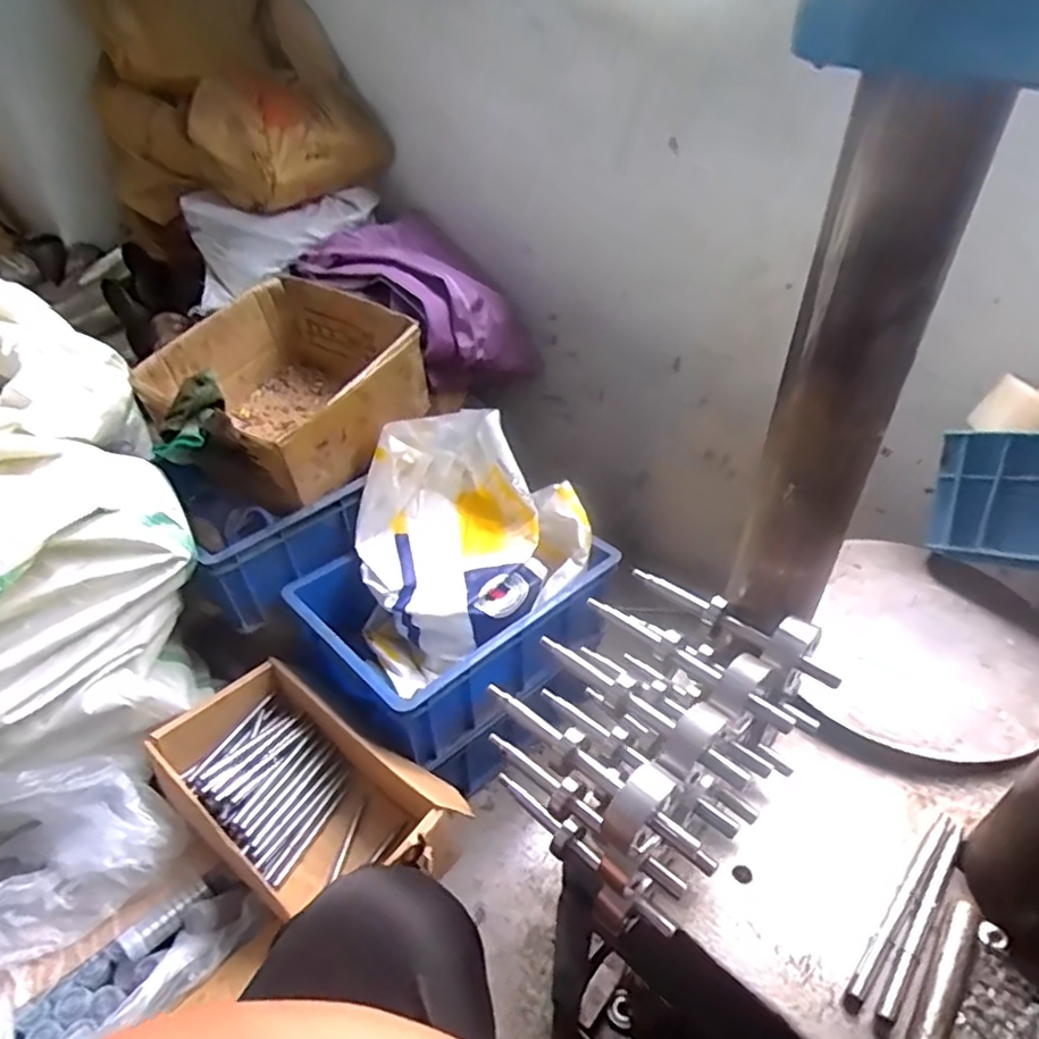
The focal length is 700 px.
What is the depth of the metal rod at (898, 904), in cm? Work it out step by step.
Opposite edges: (953, 820), (842, 1005)
Real span ≈ 14.9 cm
Apparent span = √((953 - 842)² + (1005 - 820)²) = 216 px
Depth = focal length × real span / apparent span = 700 × 14.9 / 216 = 48.3 cm
